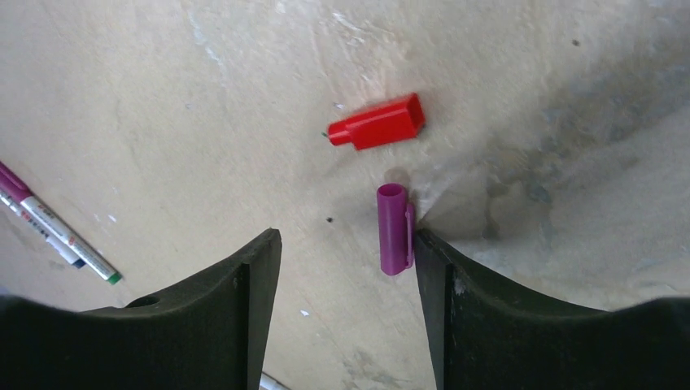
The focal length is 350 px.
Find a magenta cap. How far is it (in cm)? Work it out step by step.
Location: (396, 210)
Endpoints: (379, 229), (413, 227)
Size in the image = sqrt((413 - 379)^2 + (229 - 227)^2) = 34 px
Real size ≈ 1.4 cm
Depth = focal length * real size / size in the image = 350 * 1.4 / 34 = 14.4 cm
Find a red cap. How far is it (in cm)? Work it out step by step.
Location: (389, 123)
Endpoints: (332, 143), (423, 112)
Size in the image = sqrt((423 - 332)^2 + (143 - 112)^2) = 96 px
Real size ≈ 3.4 cm
Depth = focal length * real size / size in the image = 350 * 3.4 / 96 = 12.4 cm
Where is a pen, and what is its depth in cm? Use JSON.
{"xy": [18, 191], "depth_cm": 28.9}
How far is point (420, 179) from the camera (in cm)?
13.5
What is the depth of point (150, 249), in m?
0.26
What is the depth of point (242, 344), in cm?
9.5
